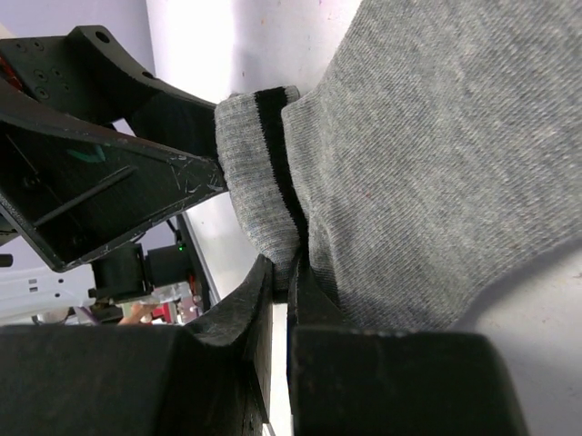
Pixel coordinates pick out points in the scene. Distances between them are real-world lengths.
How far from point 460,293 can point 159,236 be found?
2.028 feet

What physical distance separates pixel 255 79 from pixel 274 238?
10.5 cm

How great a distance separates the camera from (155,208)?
0.476 feet

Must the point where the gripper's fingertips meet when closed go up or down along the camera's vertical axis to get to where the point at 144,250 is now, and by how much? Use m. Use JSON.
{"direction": "down", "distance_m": 0.040}

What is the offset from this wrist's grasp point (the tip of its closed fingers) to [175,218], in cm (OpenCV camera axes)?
(-20.9, -1.5, 47.5)

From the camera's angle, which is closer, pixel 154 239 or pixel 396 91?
pixel 396 91

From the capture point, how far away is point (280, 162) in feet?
0.450

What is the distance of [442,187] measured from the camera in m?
0.082

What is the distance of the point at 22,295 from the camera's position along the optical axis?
442 mm

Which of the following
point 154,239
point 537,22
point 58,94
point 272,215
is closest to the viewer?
point 537,22

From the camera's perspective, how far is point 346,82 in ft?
0.334

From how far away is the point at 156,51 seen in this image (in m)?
0.554

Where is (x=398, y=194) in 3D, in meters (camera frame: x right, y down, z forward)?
(0.026, -0.006, 0.093)

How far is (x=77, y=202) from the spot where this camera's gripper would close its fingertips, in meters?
0.091

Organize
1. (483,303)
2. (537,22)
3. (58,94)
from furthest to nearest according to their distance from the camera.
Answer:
1. (58,94)
2. (483,303)
3. (537,22)

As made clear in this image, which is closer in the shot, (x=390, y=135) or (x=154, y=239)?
(x=390, y=135)

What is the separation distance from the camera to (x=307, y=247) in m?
0.137

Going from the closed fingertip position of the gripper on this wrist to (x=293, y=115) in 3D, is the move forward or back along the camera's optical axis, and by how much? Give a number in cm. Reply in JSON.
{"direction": "back", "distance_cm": 2.1}

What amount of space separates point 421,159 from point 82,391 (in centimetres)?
8.0

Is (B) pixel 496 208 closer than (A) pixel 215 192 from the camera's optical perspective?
Yes

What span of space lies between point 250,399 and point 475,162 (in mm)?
64

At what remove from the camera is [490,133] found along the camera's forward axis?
0.070m

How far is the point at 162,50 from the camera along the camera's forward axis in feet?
1.638

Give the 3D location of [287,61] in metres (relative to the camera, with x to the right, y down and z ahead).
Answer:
(-0.005, -0.068, 0.156)

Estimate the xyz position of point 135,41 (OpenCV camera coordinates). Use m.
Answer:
(-0.290, -0.310, 0.627)

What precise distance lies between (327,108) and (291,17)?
0.198 ft

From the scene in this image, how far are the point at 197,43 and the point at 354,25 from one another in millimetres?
246
